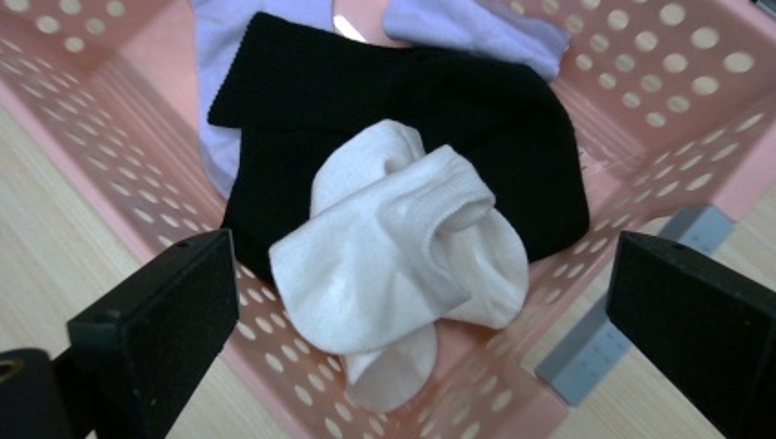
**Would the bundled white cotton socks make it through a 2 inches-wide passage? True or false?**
false

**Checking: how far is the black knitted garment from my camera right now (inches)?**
7.5

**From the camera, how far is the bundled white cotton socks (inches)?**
5.8

